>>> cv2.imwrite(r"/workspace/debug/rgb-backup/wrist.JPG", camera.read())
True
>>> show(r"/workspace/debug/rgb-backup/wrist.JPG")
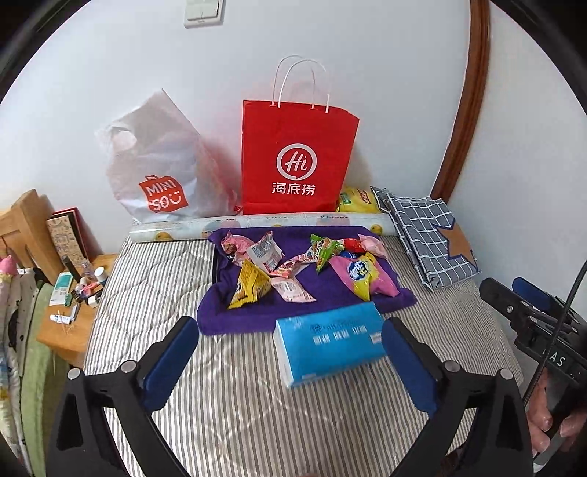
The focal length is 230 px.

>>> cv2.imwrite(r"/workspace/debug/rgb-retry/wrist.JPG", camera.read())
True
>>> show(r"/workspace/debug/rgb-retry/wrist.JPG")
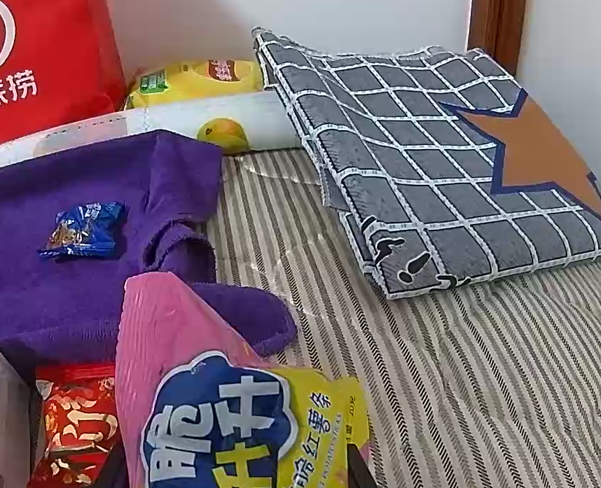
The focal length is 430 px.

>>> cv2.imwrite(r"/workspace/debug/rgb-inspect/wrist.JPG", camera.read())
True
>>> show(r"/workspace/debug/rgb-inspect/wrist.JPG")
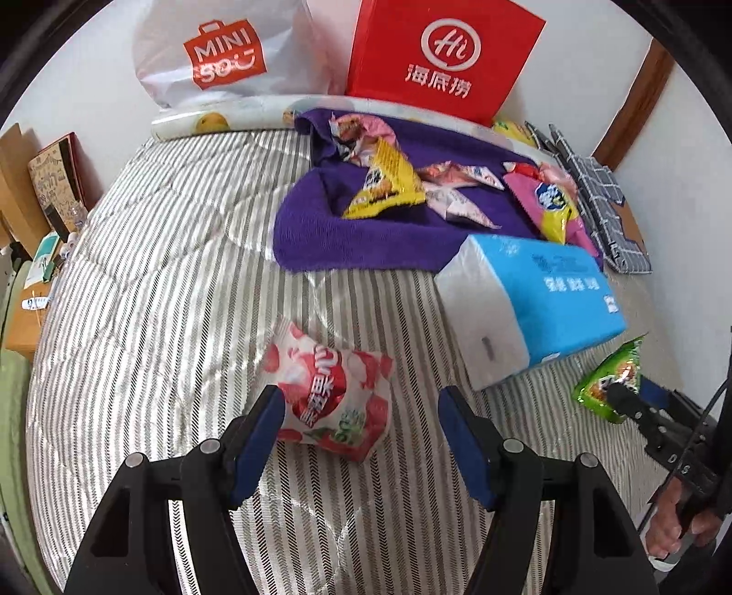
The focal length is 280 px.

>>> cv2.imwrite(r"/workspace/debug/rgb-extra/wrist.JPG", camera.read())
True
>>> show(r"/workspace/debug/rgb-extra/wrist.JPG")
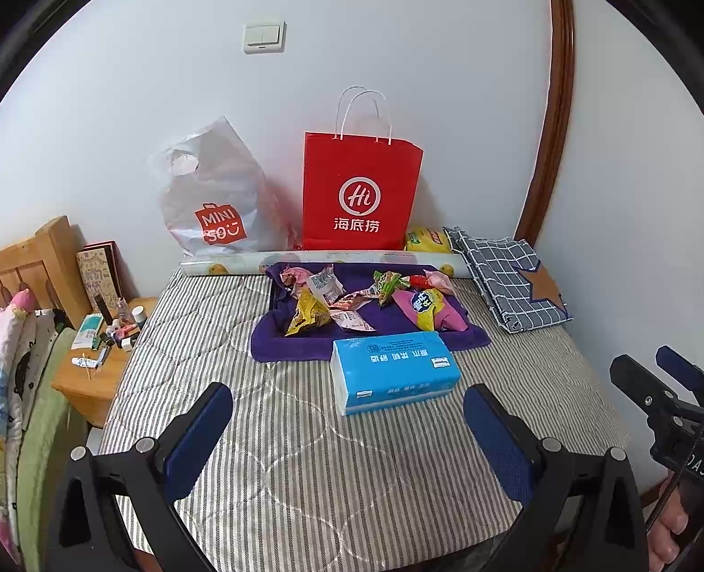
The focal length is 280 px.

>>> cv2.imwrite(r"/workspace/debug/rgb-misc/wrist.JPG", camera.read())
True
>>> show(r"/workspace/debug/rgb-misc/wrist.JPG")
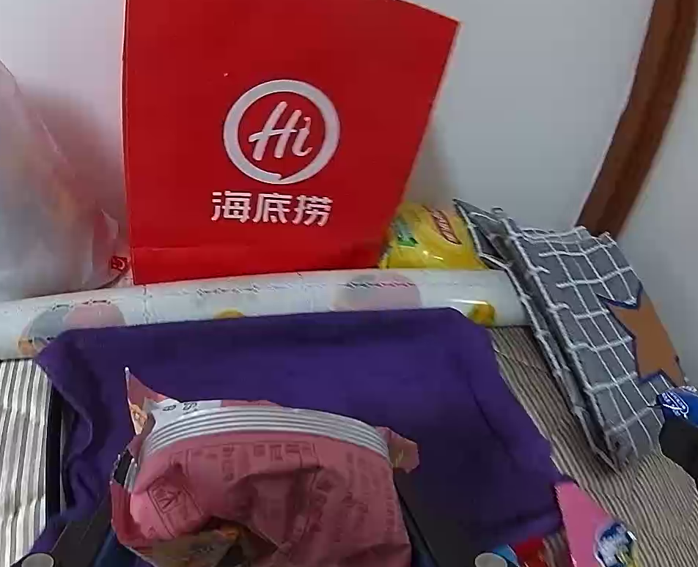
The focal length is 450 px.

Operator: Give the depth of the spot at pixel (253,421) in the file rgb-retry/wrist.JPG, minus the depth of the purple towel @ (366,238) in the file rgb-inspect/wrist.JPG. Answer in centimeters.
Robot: -9.0
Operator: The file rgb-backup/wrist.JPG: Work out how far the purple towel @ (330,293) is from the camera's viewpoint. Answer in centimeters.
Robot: 40.0
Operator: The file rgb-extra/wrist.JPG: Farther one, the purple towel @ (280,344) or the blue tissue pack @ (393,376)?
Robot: purple towel
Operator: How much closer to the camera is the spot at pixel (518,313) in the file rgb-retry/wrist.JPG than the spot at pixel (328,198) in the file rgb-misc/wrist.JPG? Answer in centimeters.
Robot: 12.3
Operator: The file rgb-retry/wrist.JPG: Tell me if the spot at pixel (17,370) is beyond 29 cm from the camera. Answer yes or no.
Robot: No.
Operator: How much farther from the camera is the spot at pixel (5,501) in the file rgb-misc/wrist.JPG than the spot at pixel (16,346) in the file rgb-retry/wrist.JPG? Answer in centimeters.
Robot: 3.1
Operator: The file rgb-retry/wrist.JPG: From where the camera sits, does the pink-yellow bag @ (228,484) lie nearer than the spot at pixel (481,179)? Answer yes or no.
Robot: Yes.
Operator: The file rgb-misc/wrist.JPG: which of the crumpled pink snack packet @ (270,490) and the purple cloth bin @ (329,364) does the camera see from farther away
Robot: purple cloth bin
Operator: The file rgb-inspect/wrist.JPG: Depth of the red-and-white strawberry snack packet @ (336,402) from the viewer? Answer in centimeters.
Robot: 12.8
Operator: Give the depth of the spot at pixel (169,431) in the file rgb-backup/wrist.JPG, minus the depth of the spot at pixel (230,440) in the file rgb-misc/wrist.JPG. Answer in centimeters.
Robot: 11.5
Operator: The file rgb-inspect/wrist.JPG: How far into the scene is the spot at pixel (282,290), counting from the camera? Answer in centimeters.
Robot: 17.8
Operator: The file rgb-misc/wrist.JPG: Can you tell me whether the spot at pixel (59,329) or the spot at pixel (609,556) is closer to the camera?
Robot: spot at pixel (609,556)
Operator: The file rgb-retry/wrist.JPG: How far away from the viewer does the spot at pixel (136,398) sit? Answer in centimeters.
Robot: 8.8
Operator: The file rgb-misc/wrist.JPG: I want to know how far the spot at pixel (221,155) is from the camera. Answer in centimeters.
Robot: 31.4
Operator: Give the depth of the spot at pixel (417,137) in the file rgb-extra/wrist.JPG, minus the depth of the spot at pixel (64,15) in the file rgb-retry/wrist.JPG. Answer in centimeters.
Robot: 31.2
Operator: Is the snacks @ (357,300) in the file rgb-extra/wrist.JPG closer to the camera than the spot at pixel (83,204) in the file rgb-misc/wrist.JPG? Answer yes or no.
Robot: No.
